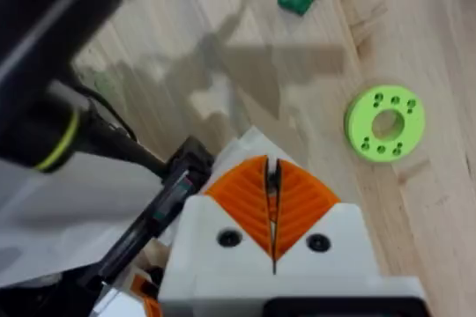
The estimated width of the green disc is 8.9 centimetres.
